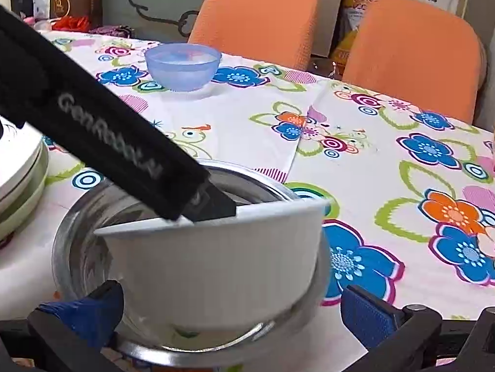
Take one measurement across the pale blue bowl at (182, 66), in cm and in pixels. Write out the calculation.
Actual size ≈ 8.8 cm
Edge pixels: (146, 65), (218, 69)
Size in the image = √((218 - 146)² + (69 - 65)²) = 72 px
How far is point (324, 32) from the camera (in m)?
1.134
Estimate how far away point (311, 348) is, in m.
0.188
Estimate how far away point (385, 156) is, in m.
0.369
